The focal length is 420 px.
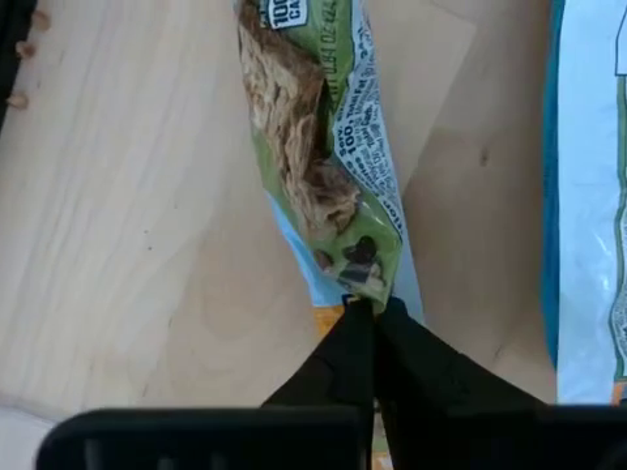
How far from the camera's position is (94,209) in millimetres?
126

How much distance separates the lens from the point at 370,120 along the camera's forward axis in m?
0.101

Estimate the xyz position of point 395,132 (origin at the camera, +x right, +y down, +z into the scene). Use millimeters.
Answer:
(23, -29, 118)

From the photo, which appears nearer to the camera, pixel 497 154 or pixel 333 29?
pixel 333 29

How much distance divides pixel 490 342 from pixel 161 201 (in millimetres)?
106

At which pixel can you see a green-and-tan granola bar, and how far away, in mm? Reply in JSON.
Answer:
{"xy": [324, 156], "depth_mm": 99}

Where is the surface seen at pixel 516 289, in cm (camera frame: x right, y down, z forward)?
(6.0, 1.6, 12.2)

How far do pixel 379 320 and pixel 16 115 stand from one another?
0.383ft

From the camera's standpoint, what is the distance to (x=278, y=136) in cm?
10.1

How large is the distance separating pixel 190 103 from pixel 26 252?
2.64 inches

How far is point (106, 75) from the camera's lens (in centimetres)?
12.0

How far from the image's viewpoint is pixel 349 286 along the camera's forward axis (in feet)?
0.337

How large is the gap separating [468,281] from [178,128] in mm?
95

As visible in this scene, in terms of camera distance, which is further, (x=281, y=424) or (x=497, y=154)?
(x=497, y=154)

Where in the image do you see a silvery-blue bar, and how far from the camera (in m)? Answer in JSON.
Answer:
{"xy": [618, 196], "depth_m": 0.095}

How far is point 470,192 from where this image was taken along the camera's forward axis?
119 mm

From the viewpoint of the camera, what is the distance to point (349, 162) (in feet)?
0.327

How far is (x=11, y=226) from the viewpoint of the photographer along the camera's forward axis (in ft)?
0.420
